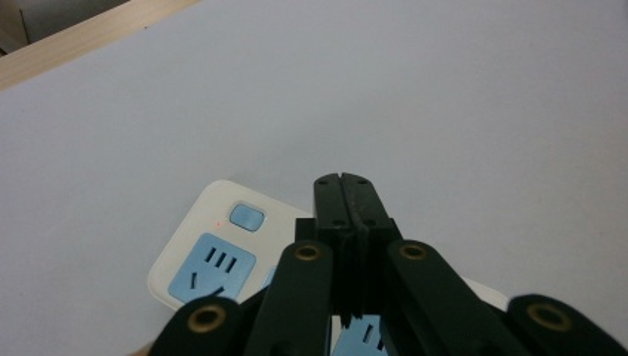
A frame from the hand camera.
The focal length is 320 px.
Q: Between the spot at column 525, row 261 and the strip located at column 211, row 260, how far is it, in metres?
A: 0.168
Q: Measure how far the spot at column 539, row 24 and the spot at column 256, row 33 are from each other. (Unit: metres)
A: 0.239
